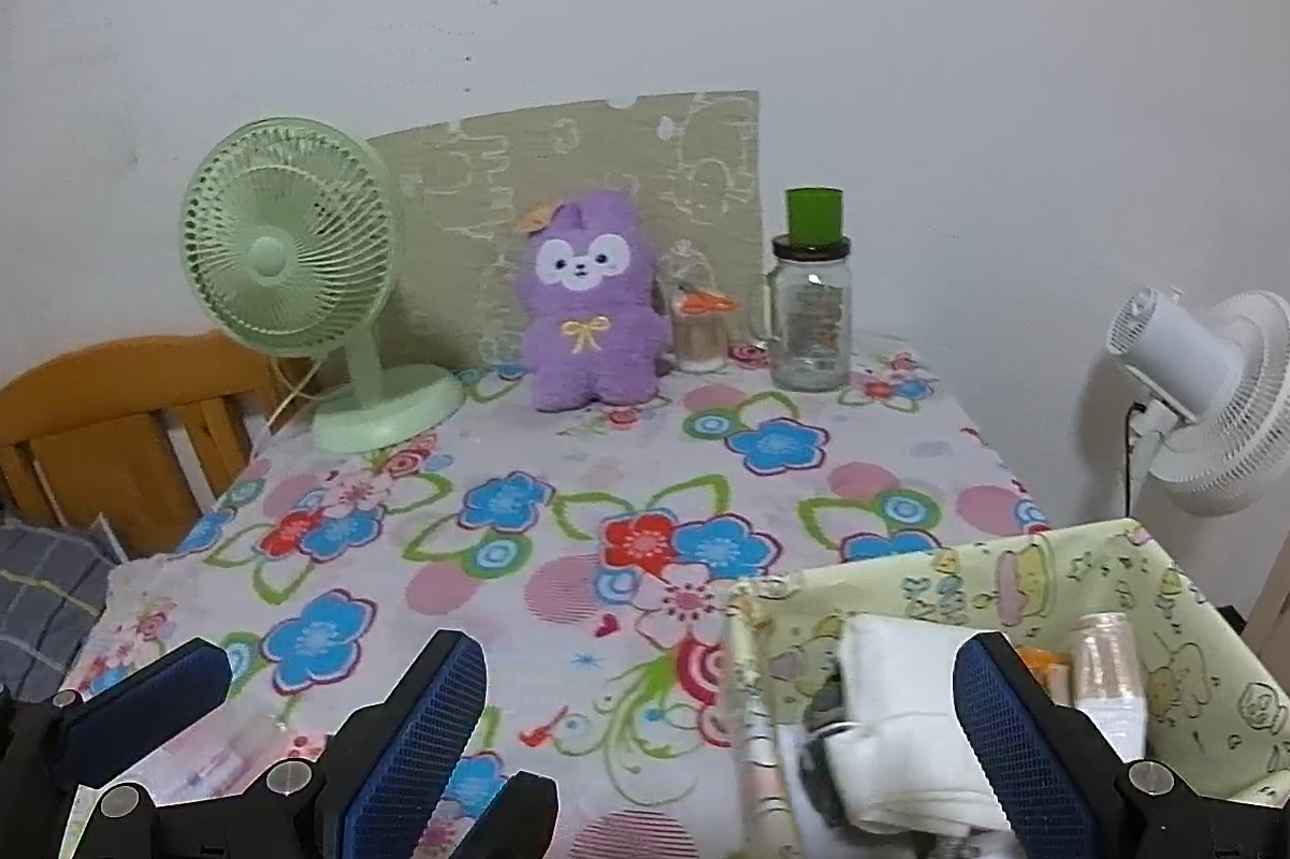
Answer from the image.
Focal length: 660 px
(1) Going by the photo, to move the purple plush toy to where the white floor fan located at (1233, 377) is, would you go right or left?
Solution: right
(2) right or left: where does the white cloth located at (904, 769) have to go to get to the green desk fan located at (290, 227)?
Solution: left
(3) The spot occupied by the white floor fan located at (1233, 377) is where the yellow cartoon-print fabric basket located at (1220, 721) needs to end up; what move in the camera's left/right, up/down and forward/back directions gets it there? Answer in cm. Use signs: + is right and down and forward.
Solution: (38.1, -19.6, 38.4)
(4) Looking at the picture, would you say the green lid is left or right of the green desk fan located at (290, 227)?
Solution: right
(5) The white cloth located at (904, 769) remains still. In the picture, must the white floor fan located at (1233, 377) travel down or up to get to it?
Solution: down
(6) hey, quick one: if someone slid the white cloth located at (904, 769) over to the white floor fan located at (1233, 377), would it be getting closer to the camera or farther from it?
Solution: farther
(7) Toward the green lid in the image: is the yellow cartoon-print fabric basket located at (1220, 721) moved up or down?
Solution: up
